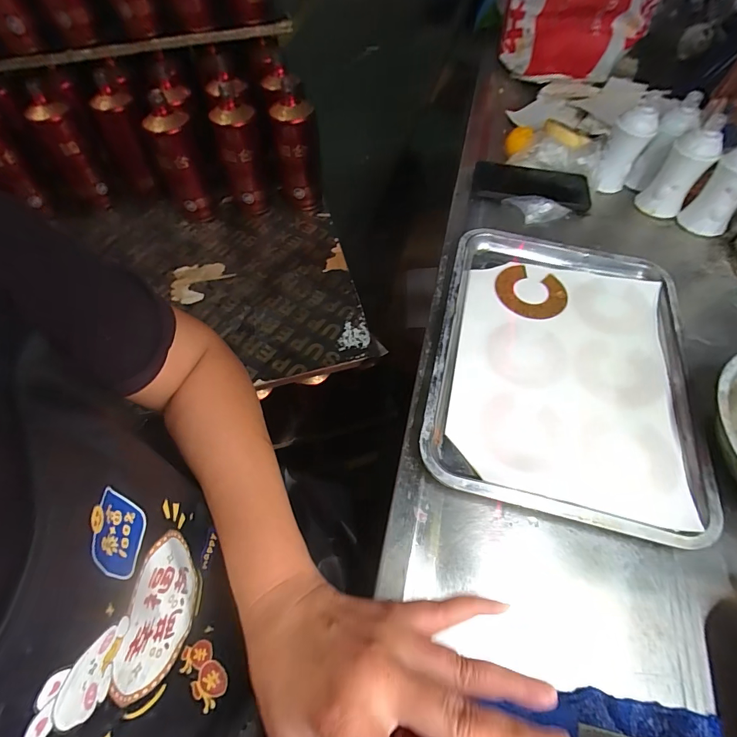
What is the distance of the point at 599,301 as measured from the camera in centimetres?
48.1

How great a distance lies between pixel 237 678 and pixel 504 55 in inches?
42.20

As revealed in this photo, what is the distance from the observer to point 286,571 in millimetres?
241

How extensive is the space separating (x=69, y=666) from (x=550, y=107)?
97.3 centimetres

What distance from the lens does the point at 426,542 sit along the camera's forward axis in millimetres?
324

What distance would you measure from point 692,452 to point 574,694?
0.784ft

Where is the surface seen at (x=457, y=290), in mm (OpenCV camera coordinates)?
(100, -87, 458)

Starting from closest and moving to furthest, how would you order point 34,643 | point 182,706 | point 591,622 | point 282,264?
point 34,643
point 182,706
point 591,622
point 282,264

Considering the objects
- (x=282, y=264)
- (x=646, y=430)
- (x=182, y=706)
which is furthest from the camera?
(x=282, y=264)

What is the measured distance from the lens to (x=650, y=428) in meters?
0.388

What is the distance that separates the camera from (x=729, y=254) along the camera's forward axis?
21.73 inches

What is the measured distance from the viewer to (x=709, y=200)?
21.92 inches

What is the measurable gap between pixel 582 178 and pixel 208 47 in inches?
28.95

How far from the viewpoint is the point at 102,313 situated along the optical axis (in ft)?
0.786

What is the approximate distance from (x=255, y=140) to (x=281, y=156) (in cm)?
5.3

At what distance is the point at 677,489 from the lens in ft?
1.158

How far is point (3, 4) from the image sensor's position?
67.4cm

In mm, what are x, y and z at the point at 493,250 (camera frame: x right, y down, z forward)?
(159, -149, 520)

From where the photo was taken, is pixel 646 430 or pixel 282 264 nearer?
pixel 646 430

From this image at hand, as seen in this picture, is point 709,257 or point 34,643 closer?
point 34,643

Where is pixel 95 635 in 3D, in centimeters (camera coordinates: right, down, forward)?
(-12.0, 11.8, 16.6)

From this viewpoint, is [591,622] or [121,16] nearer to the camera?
[591,622]

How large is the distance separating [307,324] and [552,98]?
627 millimetres
